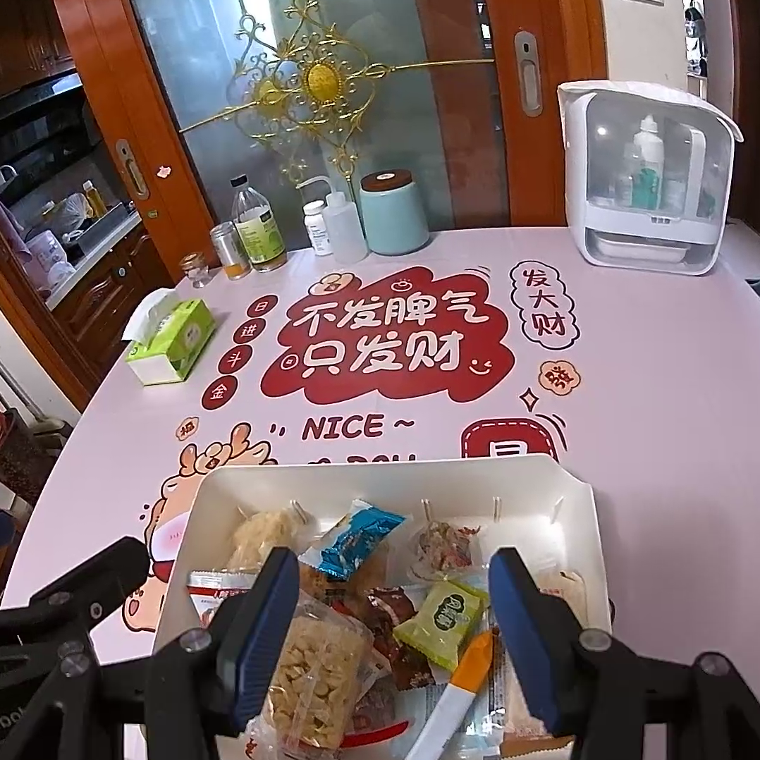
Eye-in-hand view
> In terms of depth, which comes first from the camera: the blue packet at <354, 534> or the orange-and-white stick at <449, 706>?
orange-and-white stick
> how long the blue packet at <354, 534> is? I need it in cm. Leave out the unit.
6.9
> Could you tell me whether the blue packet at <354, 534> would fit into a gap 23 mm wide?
nope
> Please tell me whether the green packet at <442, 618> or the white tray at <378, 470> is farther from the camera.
white tray
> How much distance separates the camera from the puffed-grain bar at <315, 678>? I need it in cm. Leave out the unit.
24.0
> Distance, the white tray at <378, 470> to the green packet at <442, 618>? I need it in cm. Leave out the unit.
12.4
